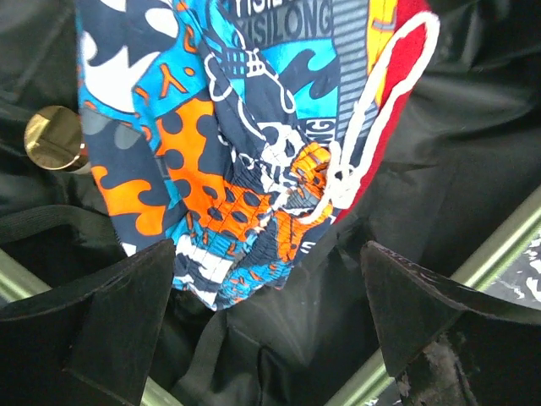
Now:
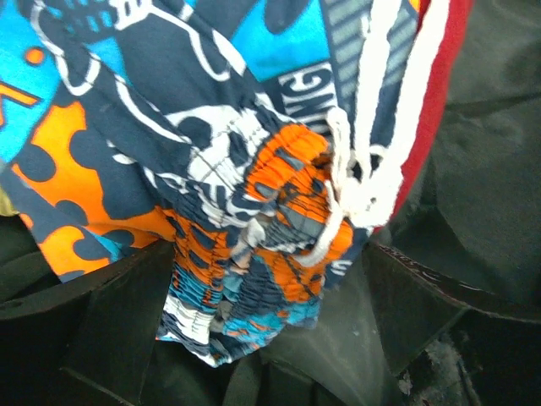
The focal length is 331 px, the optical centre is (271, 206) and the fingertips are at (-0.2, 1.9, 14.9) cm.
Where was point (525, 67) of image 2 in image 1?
[425, 149]
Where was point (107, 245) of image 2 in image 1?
[172, 195]
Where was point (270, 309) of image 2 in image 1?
[268, 260]
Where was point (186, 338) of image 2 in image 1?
[203, 279]
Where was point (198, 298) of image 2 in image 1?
[223, 249]
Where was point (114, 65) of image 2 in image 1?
[239, 92]
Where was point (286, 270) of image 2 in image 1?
[287, 230]
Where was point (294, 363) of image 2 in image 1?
[250, 326]
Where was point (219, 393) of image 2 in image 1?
[190, 340]
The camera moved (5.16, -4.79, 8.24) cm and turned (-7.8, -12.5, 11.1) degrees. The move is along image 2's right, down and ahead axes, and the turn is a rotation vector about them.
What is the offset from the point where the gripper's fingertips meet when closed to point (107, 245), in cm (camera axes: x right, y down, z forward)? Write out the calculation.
Match in image 1: (172, 195)
Lens distortion: small
Without the rotation = (172, 195) rotated by (7.8, 12.5, -11.1) degrees = (241, 163)
Parallax in x = 241 - 107 = 134 px
Pixels from centre = 241 - 271 = -30 px
Depth = (focal length * move right - pixels from centre * move ahead) / parallax = (331 * 5.16 - (-30) * 8.24) / 134 = (1707.96 - (-247.2)) / 134 = 1955.16 / 134 = 14.6 cm
Right of the camera = (x - centre x) * depth / focal length = (107 - 271) * 14.6 / 331 = -7.2 cm
Down from the camera = (y - centre y) * depth / focal length = (245 - 206) * 14.6 / 331 = 1.7 cm
From the fingertips = (right, down, depth) - fingertips = (-7.2, 1.7, 14.6) - (-0.2, 1.9, 14.9) = (-7.0, -0.2, -0.3) cm
Between the fingers? no
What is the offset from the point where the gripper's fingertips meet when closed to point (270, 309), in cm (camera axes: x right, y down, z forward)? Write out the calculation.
Match in image 1: (268, 260)
Lens distortion: small
Without the rotation = (268, 260) rotated by (7.8, 12.5, -11.1) degrees = (347, 208)
Parallax in y = 208 - 309 = -101 px
Pixels from centre = 208 - 206 = 2 px
Depth = (focal length * move down - pixels from centre * move ahead) / parallax = (331 * (-4.79) - 2 * 8.24) / (-101) = (-1585.49 - 16.48) / (-101) = -1601.97 / (-101) = 15.9 cm
Right of the camera = (x - centre x) * depth / focal length = (270 - 271) * 15.9 / 331 = 0.0 cm
Down from the camera = (y - centre y) * depth / focal length = (309 - 206) * 15.9 / 331 = 4.9 cm
From the fingertips = (right, down, depth) - fingertips = (0.0, 4.9, 15.9) - (-0.2, 1.9, 14.9) = (0.2, 3.0, 1.0) cm
Between the fingers? no
